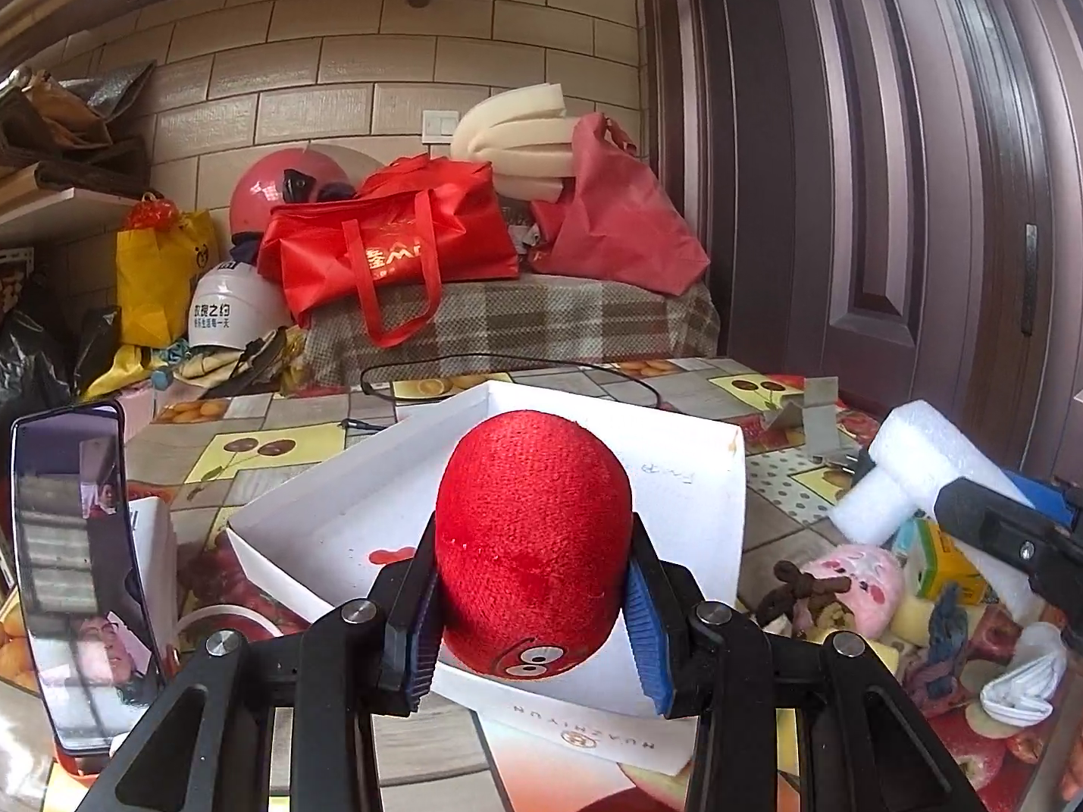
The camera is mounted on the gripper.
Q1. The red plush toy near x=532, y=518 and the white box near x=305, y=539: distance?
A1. 23.1cm.

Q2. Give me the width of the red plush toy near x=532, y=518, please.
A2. 4.1cm.

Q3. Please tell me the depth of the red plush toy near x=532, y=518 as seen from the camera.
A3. 8.9cm.

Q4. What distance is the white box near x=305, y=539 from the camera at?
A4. 26.1cm.

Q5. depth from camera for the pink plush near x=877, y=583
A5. 18.0cm.

